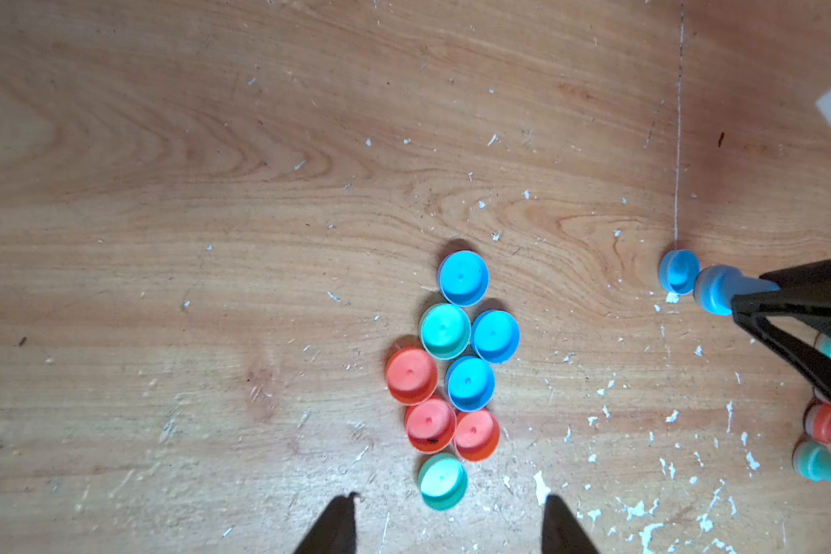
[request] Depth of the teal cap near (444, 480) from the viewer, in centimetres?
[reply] 21.7 cm
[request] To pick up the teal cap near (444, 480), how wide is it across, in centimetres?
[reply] 2.6 cm
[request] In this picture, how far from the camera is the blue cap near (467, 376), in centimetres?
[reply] 21.7 cm
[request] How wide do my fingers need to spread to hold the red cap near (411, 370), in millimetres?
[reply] 26 mm
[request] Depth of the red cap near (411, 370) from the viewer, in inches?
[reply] 8.1 in
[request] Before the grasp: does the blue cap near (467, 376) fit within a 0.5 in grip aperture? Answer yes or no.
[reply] No
